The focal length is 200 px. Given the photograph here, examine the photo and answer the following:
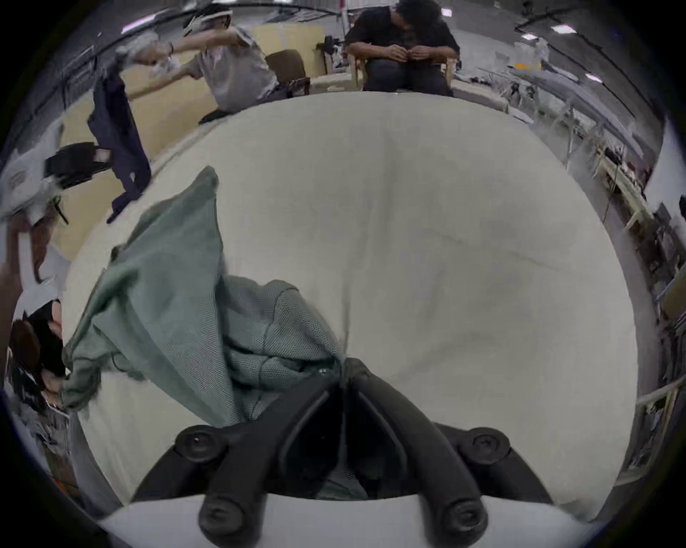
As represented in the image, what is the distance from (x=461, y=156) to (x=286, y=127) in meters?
0.364

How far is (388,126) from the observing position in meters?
0.296

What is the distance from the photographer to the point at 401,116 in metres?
0.327

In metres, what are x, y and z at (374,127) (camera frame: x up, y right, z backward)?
(0.263, 0.056, -0.298)

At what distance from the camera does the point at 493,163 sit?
0.213 metres

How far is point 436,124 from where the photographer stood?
29.7 centimetres

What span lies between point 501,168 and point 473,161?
4.5 centimetres

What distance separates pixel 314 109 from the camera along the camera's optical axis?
425 mm

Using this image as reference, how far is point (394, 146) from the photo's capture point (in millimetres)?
247

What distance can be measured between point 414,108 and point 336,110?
18.8cm

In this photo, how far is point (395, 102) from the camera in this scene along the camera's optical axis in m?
0.394

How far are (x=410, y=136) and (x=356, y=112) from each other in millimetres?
193

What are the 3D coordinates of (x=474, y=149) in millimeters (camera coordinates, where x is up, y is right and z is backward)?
(198, 208, -237)

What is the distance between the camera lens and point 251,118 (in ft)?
1.675

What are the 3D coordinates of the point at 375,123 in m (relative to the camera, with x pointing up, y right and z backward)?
(0.280, 0.060, -0.308)

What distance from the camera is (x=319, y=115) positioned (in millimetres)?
384
